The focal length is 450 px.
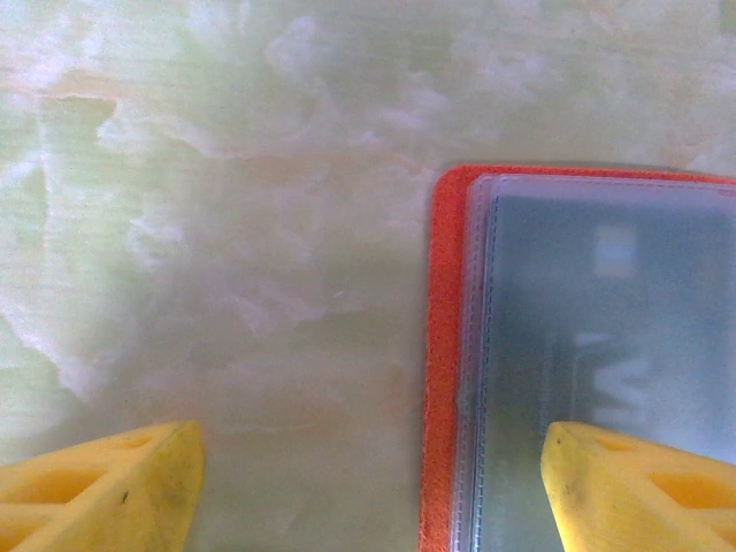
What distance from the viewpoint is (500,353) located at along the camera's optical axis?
0.10m

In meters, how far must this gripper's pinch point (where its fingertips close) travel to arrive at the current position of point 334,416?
0.009

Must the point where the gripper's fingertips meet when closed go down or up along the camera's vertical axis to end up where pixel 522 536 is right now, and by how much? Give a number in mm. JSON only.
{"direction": "down", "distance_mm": 28}

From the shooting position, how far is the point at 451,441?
0.10m

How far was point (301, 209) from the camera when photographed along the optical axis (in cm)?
10.0

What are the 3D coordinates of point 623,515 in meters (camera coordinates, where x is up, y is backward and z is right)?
(-0.036, -0.066, 0.038)

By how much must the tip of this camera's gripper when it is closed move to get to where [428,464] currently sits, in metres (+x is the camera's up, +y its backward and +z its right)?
(-0.012, -0.004, 0.012)

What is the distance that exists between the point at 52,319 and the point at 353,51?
88 mm

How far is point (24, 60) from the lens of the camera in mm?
97

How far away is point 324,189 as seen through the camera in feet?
0.33

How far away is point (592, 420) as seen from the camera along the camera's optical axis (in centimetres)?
9.8

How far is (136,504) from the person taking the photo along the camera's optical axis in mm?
70

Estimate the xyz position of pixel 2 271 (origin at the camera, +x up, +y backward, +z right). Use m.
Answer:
(0.001, -0.094, -0.077)

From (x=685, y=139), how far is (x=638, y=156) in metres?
0.01

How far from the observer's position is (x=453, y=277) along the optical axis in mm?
101

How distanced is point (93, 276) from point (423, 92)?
8.3 centimetres

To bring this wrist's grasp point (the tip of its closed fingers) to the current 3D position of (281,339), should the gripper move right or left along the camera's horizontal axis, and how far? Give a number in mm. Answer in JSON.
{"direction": "left", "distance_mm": 20}

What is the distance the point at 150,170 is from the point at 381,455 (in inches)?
3.15

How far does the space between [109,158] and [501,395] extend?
10.0cm

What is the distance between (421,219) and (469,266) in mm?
15

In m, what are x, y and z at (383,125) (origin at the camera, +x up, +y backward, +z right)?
(0.034, -0.103, 0.004)

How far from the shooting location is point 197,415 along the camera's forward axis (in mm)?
96
